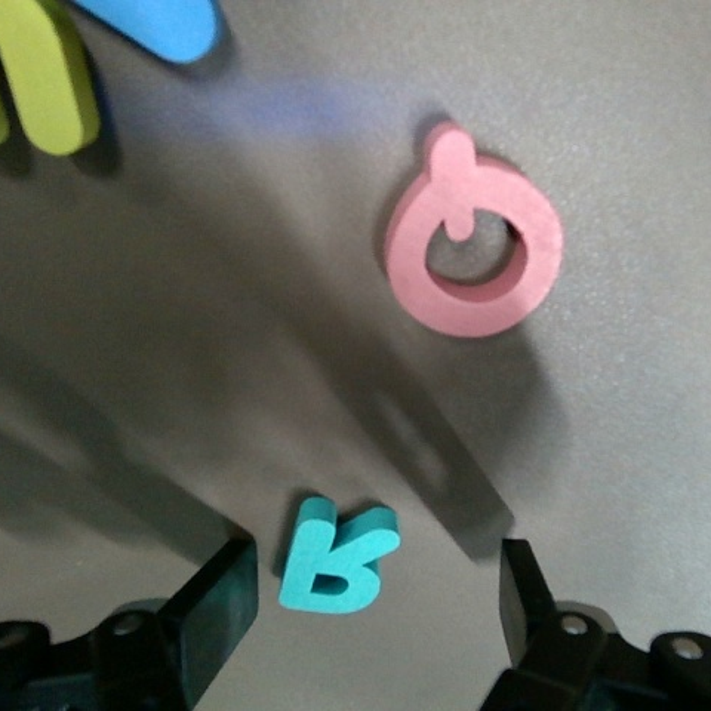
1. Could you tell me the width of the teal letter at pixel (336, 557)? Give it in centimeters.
2.3 cm
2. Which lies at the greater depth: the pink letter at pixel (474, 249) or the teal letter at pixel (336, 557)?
the teal letter
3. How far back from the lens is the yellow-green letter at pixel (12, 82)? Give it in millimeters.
84 mm
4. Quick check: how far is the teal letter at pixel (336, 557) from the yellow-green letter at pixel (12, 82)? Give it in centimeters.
11.4 cm
